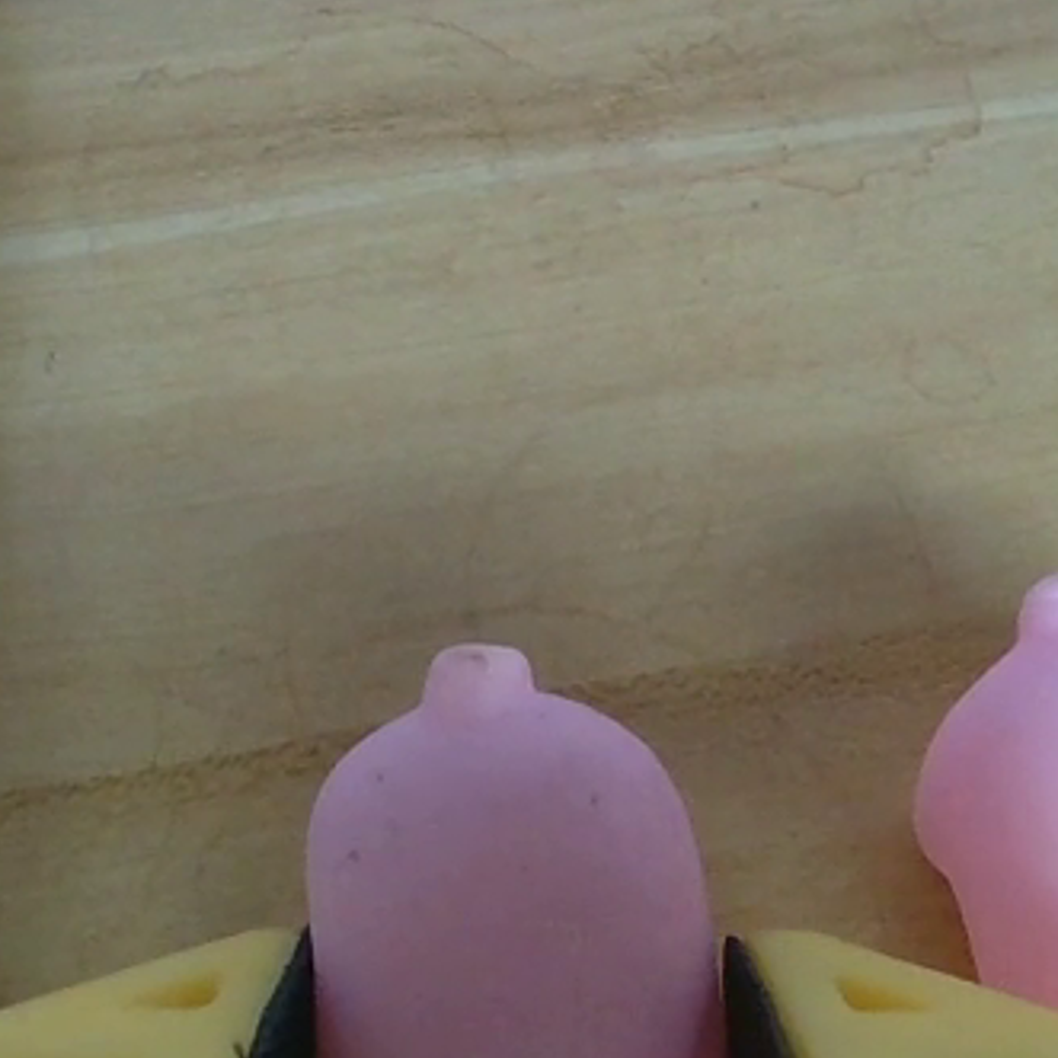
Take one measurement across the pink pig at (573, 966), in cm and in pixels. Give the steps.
Physical span ≈ 2.8 cm
Endpoints: (314, 966), (717, 966)
Span in pixels = 717 - 314 = 403 px
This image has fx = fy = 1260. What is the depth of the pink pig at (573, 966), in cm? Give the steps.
Depth = focal length · physical span / span in pixels = 1260 · 2.8 / 403 = 8.8 cm
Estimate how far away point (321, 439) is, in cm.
13.7
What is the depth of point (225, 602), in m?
0.13
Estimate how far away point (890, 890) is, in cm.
11.2
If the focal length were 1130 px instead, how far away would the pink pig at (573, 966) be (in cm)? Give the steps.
Depth = focal length · physical span / span in pixels = 1130 · 2.8 / 403 = 7.9 cm
